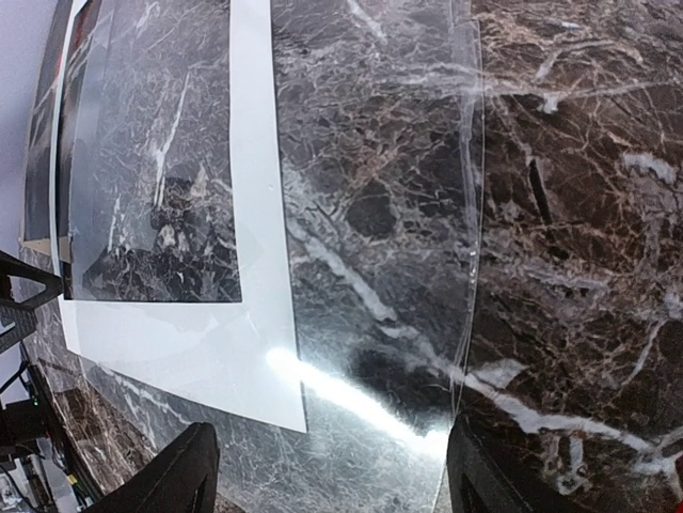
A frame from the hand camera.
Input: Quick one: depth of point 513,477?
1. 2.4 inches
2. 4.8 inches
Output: 1.
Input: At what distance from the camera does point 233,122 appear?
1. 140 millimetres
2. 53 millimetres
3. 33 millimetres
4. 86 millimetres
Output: 1.
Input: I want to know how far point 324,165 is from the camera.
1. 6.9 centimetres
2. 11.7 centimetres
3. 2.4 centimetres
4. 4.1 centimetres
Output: 2.
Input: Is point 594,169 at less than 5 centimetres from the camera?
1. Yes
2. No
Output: 2.
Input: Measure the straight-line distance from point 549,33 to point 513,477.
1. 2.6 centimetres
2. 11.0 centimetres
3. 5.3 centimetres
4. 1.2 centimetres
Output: 2.
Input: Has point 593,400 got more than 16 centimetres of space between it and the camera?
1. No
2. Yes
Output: 1.
